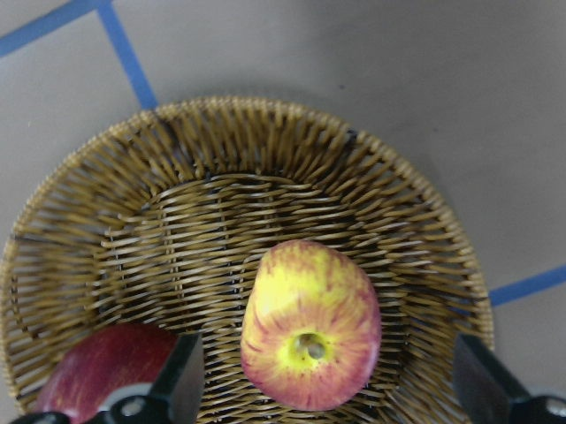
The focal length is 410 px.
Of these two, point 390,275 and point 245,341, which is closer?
point 245,341

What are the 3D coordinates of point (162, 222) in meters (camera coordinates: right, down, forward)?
(-0.069, 0.005, 0.230)

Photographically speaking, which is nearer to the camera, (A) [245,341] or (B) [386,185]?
(A) [245,341]

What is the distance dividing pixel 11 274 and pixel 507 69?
27.7cm

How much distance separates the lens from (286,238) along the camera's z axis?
0.747 ft

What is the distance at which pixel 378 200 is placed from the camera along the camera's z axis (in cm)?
20.7

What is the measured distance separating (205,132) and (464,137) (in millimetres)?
137

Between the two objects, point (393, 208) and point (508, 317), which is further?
point (508, 317)

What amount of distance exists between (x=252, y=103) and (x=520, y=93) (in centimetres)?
14.4

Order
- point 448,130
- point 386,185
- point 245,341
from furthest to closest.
point 448,130
point 386,185
point 245,341

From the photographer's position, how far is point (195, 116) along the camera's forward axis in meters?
0.19

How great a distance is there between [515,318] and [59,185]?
253mm

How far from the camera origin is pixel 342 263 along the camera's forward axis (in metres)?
0.18

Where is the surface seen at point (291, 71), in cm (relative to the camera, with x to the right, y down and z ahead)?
(0.3, -7.7, 22.2)

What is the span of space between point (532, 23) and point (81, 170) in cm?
24.0

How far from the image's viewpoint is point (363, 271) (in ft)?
0.62

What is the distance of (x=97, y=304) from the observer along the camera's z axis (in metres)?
0.24

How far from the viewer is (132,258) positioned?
0.769ft

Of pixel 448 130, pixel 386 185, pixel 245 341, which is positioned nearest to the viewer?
pixel 245 341

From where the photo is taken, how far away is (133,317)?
0.787 feet

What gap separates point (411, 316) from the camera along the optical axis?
22.5cm

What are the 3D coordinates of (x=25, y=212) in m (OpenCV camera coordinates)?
(-0.125, -0.001, 0.197)
